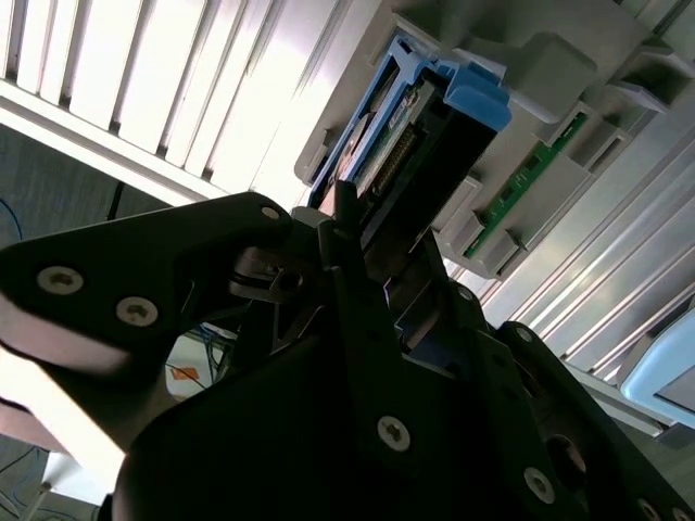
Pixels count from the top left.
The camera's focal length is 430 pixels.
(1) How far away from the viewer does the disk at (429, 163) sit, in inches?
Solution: 4.9 in
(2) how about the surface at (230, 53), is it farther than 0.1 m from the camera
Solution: yep
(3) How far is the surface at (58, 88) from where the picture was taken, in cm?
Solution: 32.7 cm
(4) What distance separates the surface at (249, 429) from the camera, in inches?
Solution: 2.5 in
